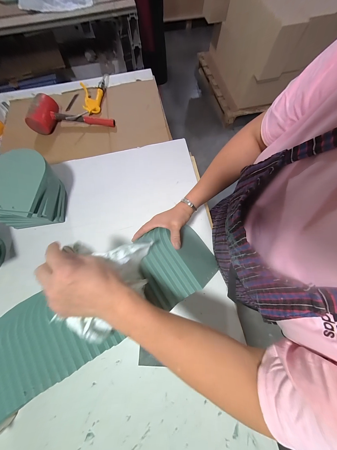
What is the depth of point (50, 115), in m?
0.57
